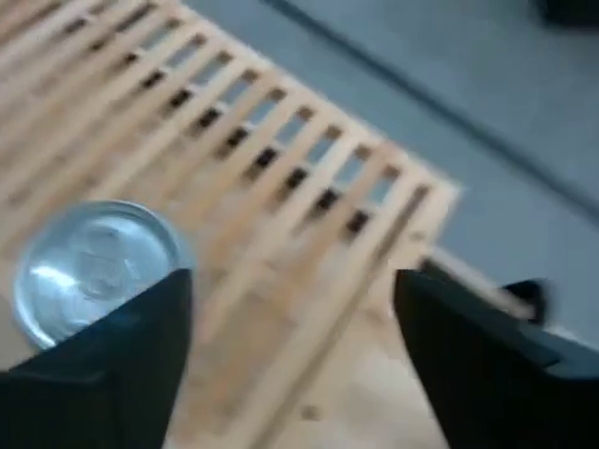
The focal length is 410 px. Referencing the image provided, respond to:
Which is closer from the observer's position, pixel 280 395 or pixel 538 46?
pixel 280 395

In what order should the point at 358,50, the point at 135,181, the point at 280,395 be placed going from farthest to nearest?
the point at 358,50 → the point at 135,181 → the point at 280,395

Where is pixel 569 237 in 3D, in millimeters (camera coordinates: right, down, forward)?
(1004, 49, 1592)

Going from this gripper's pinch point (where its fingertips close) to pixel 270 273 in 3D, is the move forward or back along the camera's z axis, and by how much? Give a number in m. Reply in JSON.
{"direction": "forward", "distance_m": 0.155}

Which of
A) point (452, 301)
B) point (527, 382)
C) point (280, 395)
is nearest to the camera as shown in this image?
point (527, 382)

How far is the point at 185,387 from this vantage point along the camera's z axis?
9.12 inches

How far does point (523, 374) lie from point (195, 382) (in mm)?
206

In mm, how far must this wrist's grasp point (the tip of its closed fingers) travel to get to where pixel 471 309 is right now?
42

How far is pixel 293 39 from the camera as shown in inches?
66.33

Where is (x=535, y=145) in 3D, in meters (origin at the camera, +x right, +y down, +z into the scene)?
(0.963, -0.325, 1.732)

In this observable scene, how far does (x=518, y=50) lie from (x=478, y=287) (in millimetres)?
1865

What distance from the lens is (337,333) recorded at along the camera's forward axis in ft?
0.854

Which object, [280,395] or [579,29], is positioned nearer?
[280,395]

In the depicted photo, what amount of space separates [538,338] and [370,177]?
0.241 meters

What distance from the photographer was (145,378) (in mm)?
70

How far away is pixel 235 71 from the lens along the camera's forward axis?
317mm

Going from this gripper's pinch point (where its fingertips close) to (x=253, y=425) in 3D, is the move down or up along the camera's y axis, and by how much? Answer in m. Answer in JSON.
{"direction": "down", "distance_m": 0.098}

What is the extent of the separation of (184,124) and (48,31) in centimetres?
13.5

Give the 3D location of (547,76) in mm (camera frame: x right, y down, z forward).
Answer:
(1102, -662, 1890)

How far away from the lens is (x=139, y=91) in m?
0.300

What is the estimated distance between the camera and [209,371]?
23.7 cm

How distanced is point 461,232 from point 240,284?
139.3cm

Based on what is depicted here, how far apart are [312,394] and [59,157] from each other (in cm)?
22.9

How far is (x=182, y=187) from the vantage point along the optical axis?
10.91 inches

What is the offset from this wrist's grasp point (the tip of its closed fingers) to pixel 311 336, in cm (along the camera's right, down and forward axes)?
(0.6, 5.2, 14.6)

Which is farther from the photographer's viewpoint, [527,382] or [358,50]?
[358,50]

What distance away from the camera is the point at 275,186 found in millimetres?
287
